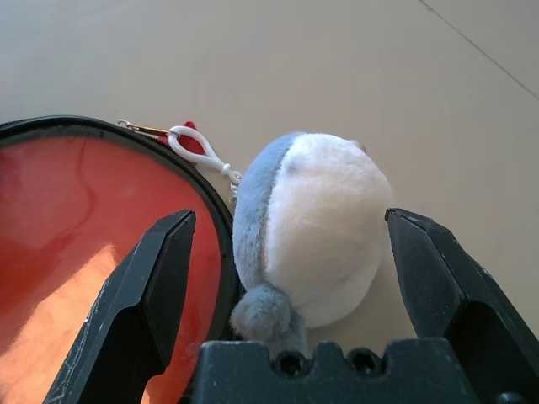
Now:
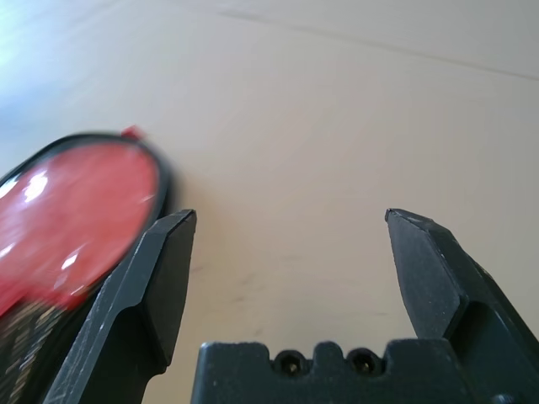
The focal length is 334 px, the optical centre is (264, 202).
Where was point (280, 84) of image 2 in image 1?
[420, 132]
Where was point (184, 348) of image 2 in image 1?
out of view
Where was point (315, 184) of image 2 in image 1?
hidden
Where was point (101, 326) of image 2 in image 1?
on the gripper
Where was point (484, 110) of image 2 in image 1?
out of view
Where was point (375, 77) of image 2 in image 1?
out of view
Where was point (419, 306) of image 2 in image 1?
on the gripper
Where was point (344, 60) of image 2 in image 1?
[513, 124]
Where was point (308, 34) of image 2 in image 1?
[463, 48]
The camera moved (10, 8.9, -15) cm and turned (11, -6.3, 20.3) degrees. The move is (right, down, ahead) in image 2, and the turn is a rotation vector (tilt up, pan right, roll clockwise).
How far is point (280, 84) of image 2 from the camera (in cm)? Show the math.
Same point in image 1: (420, 132)
Lens distortion: small
With the camera's turn undone = (420, 132) rotated by (-11, 6.3, -20.3) degrees = (436, 137)
Shift in x = 436 − 280 = 156 px
Pixels from centre = 436 − 264 = 172 px
Depth = (focal length × move right − pixels from centre × move ahead) ÷ shift = (334 × 10 − 172 × (-15)) ÷ 156 = (3340 − (-2580)) ÷ 156 = 5920 ÷ 156 = 37.9 cm
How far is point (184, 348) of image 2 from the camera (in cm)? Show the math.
Same point in image 1: out of view, so can't triangulate
Depth ≈ 20.8 cm
